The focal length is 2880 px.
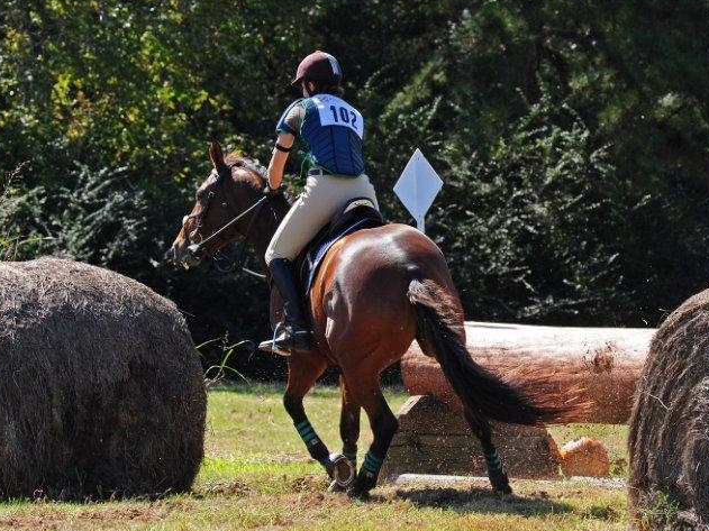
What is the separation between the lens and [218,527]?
16421 mm

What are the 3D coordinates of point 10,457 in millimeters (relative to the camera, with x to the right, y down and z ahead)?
(-2188, 1223, 18373)

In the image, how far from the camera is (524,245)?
147ft

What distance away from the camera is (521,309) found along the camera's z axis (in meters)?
43.7

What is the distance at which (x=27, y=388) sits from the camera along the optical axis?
60.6 ft

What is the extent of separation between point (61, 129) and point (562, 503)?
96.0 feet

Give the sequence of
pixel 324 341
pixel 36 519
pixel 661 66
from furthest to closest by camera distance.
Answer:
pixel 661 66
pixel 324 341
pixel 36 519

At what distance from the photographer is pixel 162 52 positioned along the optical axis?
47.4 metres

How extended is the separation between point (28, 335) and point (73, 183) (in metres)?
27.7

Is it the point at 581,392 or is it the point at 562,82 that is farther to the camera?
the point at 562,82

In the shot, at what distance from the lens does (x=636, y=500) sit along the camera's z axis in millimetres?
16508

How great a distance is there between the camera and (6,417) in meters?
18.3

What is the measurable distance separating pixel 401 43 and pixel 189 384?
34.1m

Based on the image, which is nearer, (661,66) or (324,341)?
(324,341)

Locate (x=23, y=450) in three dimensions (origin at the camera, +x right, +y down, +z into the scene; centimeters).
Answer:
(-212, 119, 1848)

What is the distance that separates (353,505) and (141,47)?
29891mm

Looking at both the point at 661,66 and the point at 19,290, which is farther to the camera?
the point at 661,66

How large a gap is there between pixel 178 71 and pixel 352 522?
3176 centimetres

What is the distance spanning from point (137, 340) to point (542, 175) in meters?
25.7

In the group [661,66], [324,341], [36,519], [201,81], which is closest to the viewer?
[36,519]

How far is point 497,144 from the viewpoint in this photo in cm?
4376

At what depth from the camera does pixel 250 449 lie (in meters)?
26.9

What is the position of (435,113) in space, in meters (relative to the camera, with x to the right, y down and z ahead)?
(1.30, -2.44, 46.31)
